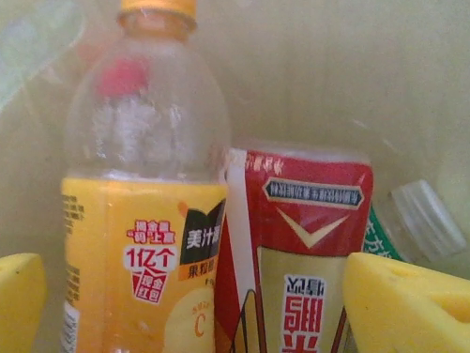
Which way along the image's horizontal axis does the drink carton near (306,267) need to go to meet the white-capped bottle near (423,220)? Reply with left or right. Right.
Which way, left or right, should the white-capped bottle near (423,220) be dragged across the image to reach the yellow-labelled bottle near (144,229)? Left.
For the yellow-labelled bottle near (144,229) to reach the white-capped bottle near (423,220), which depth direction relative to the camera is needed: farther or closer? Farther.
